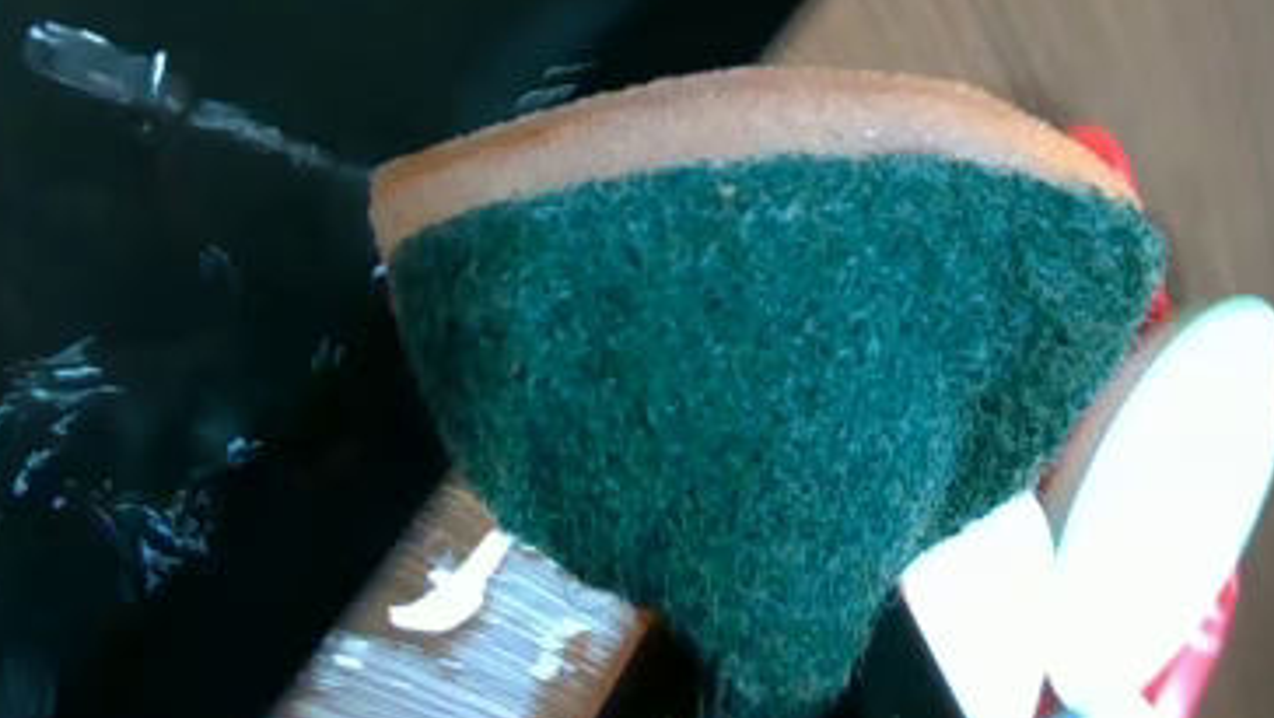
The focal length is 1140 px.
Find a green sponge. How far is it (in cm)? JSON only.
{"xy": [768, 359], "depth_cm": 7.5}
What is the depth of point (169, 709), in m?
0.171
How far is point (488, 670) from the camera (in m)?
0.249
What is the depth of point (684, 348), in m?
0.075
